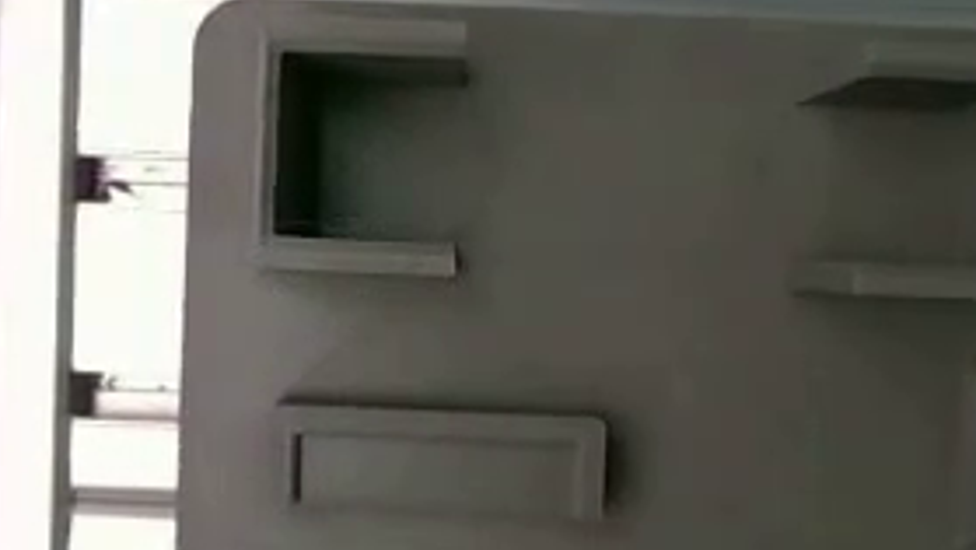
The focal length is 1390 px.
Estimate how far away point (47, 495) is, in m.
0.26
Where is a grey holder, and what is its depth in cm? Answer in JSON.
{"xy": [953, 141], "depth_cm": 24.3}
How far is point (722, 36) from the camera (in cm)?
24.5
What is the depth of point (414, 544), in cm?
25.1
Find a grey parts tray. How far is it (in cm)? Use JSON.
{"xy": [603, 429], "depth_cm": 23.9}
